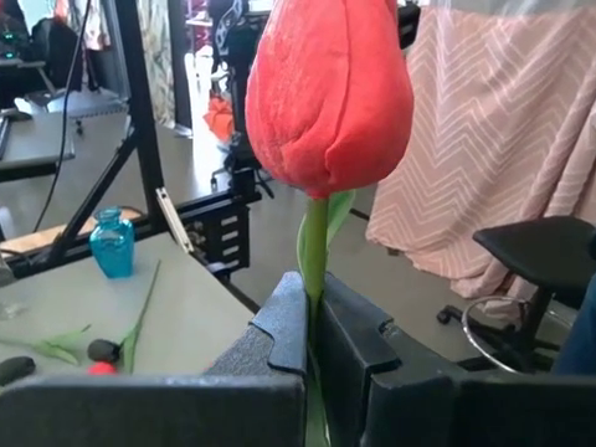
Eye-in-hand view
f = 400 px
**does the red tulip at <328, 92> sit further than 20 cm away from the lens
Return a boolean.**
false

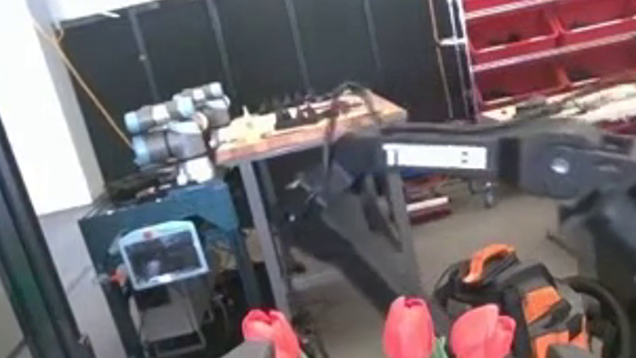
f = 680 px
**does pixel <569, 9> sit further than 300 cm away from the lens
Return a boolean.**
true

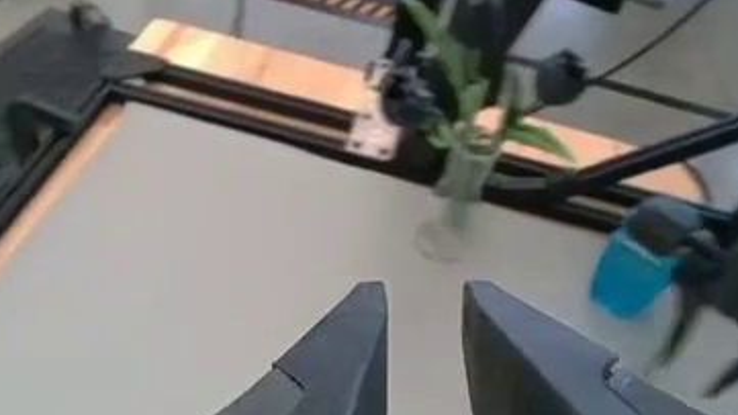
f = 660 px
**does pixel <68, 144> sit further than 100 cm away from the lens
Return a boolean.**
false

